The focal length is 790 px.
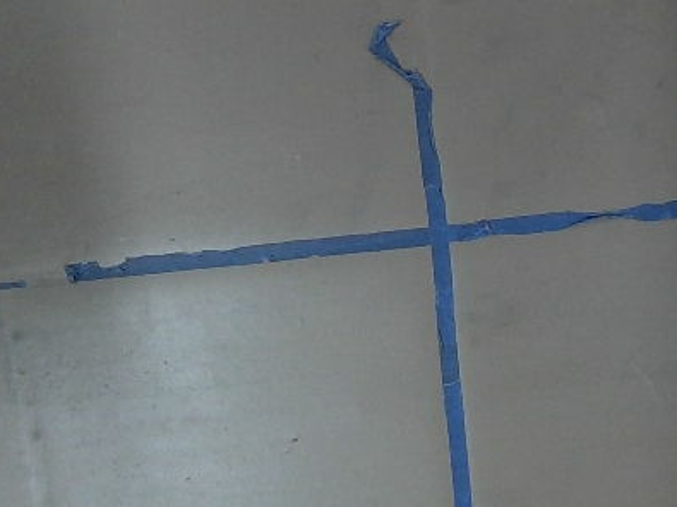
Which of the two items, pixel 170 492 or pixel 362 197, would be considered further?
pixel 170 492

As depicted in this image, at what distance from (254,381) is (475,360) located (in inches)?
5.01

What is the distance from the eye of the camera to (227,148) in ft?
1.451

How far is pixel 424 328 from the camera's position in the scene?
0.443 m

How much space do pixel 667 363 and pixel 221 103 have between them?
0.936ft

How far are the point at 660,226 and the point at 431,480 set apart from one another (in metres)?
0.194

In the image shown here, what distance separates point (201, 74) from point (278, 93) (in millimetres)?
42

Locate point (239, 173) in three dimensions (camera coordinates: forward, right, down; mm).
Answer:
(443, -54, -43)

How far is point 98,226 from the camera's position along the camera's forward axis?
0.455 metres

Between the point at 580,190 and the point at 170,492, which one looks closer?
the point at 580,190

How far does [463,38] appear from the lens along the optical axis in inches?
16.62

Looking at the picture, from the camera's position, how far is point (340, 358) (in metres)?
0.450

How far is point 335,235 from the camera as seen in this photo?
44.2 centimetres

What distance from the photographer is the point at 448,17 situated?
1.384 ft

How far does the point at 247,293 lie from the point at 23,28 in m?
0.183

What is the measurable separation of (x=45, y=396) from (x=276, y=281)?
0.501 ft

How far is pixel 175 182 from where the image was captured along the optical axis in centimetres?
44.7

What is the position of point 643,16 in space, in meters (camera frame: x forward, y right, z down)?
(0.411, 0.159, -0.124)

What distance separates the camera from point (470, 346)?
1.447 feet

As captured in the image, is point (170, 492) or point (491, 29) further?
point (170, 492)

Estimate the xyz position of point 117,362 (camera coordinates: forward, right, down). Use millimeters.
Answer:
(463, -126, 63)
